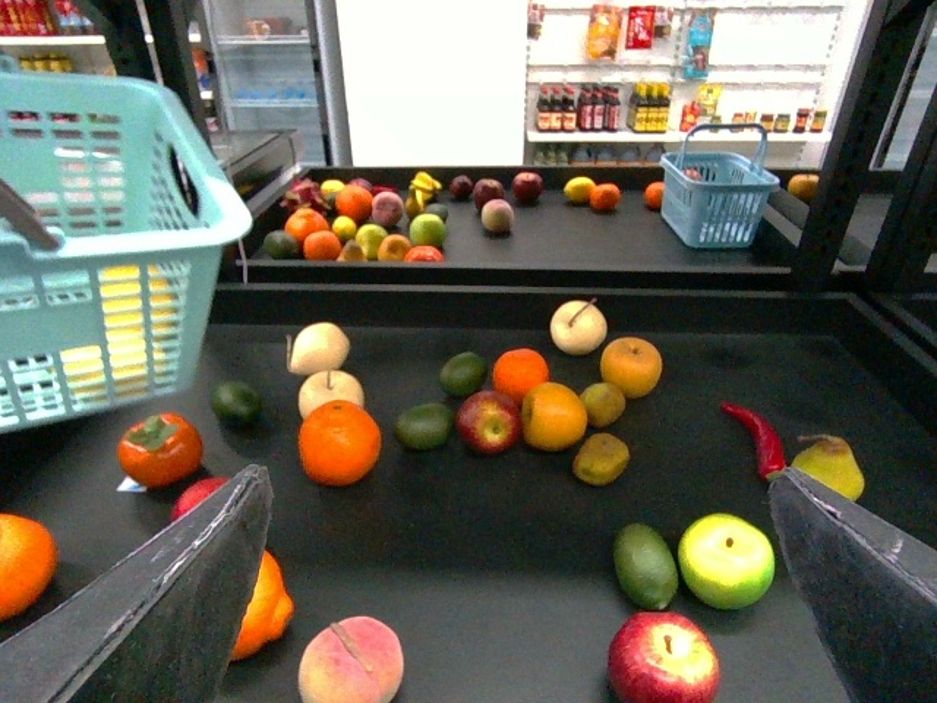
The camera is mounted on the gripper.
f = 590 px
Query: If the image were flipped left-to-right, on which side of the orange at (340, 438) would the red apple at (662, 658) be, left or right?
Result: left
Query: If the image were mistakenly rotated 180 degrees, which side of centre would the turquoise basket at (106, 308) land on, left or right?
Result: right
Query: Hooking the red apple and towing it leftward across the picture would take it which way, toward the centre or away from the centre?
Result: toward the centre
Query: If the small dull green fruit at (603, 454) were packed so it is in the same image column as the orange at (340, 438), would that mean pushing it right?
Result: no
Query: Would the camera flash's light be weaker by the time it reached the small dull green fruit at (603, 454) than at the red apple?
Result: yes
